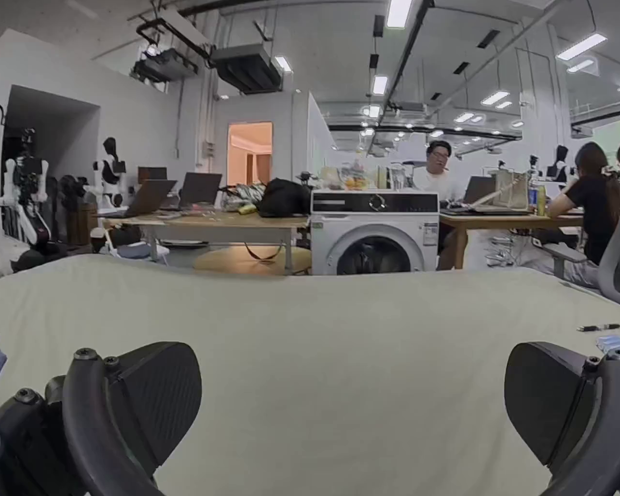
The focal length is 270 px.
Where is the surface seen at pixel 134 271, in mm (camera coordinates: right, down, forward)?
(-664, 105, 913)

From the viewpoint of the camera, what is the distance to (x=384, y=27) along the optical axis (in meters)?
5.33

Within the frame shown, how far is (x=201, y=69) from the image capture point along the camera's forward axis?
5.05 meters

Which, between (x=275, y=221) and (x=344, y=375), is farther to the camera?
(x=275, y=221)

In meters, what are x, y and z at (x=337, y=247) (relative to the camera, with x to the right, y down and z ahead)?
(0.122, 0.000, 1.220)

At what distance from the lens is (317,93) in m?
7.88

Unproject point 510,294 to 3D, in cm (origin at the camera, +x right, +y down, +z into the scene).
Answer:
(55.1, 15.0, 62.6)

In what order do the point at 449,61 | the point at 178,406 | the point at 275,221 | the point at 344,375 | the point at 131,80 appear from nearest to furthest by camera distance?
the point at 178,406, the point at 344,375, the point at 275,221, the point at 131,80, the point at 449,61

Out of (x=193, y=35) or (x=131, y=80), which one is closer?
(x=193, y=35)

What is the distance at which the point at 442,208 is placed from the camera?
3.968 feet

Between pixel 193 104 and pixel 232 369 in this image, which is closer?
pixel 232 369

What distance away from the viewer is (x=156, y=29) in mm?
3492

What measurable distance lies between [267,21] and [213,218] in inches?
266.58

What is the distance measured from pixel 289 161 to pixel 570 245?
18.347 ft

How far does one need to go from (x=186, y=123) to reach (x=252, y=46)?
89.55 inches

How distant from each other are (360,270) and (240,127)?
5.93 metres

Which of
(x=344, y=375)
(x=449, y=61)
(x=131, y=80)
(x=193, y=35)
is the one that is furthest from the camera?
(x=449, y=61)

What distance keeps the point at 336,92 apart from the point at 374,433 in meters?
9.17

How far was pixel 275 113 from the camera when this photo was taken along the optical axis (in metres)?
5.73

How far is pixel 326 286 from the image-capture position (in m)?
0.83

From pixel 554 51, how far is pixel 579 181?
6.53 m

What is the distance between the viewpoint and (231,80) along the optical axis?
4.82 metres

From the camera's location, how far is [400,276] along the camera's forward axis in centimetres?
89.7
